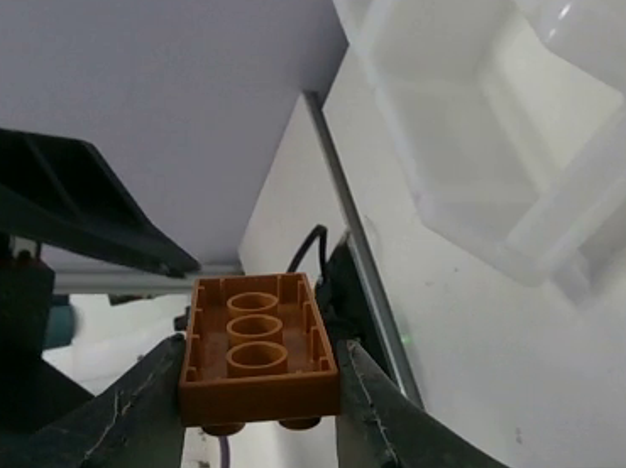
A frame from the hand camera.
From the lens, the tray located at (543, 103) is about 38 centimeters away.
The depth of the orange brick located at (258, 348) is 14 centimeters.
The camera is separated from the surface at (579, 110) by 36 centimeters.
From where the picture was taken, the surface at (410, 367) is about 51 centimeters away.
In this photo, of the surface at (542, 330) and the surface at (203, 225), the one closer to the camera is the surface at (542, 330).
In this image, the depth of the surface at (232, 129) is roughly 74 centimeters.
